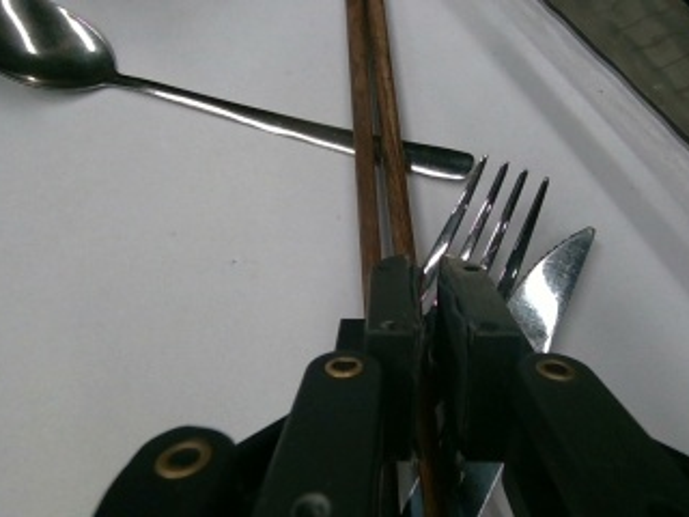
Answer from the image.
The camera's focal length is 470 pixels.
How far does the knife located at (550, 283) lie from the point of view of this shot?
Around 11.3 cm.
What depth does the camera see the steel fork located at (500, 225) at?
The camera is 12.7 cm from the steel fork located at (500, 225).
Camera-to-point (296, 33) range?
About 17.2 cm from the camera.
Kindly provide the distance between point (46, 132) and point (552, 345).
Approximately 17.6 cm.
